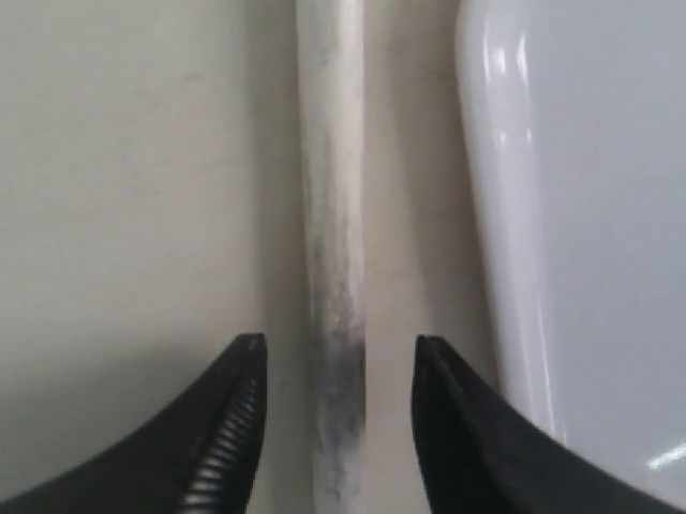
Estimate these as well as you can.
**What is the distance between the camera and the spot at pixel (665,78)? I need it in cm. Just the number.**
13.0

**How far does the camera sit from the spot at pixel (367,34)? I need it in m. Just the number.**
0.119

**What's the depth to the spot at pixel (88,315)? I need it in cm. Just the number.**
12.6

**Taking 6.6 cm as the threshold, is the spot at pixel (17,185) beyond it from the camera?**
yep

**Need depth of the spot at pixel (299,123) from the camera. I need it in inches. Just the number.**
4.8

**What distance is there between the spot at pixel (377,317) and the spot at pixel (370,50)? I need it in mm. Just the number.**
65

